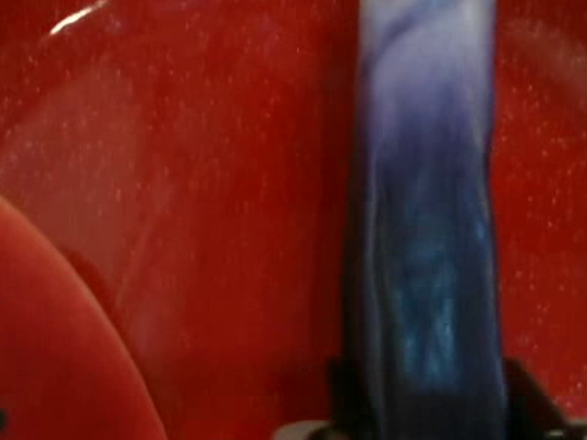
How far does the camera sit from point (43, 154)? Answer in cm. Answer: 22.5 centimeters.
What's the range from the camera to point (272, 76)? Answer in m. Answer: 0.230 meters.
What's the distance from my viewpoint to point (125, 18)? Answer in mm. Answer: 229 millimeters.
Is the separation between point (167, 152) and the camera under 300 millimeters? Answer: Yes.
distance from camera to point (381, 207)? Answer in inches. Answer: 7.2 inches.
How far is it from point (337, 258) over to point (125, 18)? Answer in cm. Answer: 8.0 centimeters.
